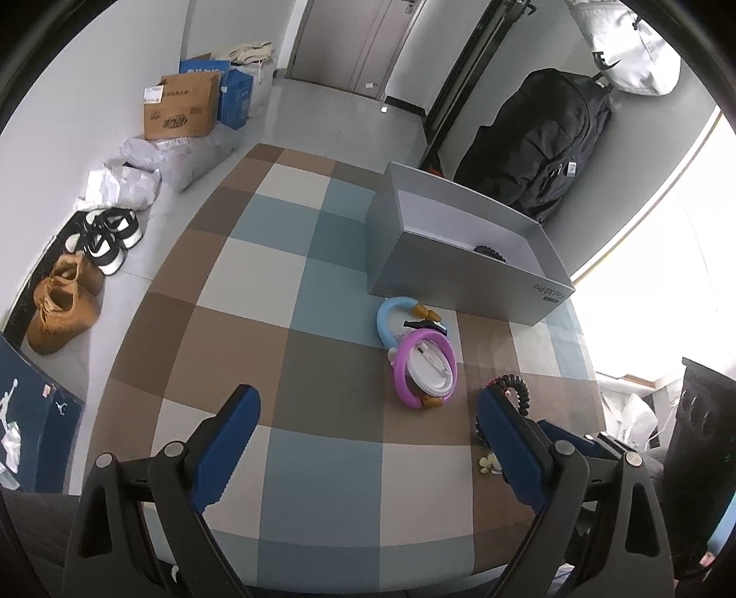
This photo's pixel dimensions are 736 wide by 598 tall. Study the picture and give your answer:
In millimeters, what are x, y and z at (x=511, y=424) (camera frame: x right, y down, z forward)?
(47, 36, 79)

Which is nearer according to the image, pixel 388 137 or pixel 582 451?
pixel 582 451

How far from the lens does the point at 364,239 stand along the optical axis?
0.239m

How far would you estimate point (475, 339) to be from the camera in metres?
0.218

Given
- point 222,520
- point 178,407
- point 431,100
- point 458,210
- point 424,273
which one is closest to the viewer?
point 222,520

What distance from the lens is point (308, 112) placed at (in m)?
1.327

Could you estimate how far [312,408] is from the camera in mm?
149

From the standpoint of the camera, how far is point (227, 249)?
0.185 m

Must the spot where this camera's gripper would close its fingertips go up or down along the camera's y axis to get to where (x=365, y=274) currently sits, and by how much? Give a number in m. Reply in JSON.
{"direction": "up", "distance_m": 0.065}

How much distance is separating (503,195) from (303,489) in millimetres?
563

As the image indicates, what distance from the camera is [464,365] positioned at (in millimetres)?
200

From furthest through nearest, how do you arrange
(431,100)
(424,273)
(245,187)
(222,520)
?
(431,100)
(245,187)
(424,273)
(222,520)

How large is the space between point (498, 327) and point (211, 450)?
237 millimetres

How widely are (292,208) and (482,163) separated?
0.472 meters

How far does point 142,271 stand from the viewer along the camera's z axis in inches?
22.07

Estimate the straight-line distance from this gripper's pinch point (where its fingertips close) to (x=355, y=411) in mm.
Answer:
34

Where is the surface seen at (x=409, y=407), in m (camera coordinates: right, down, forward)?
(0.026, 0.058, 0.169)

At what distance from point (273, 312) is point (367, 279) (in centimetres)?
7.5

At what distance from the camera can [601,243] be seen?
0.356 meters

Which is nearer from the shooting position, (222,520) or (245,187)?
(222,520)

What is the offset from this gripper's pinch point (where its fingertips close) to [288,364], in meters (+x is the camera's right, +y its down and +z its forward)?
(-0.045, -0.006, 0.028)

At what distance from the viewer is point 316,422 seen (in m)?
0.145

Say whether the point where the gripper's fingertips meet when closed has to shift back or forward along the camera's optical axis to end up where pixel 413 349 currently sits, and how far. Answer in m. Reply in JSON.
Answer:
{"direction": "forward", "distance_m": 0.036}

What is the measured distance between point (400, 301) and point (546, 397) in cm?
16.1

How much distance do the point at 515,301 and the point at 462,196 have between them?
10.8cm

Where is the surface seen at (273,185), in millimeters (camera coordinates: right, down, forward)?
(-89, -122, 239)

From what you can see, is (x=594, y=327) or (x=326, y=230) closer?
(x=326, y=230)
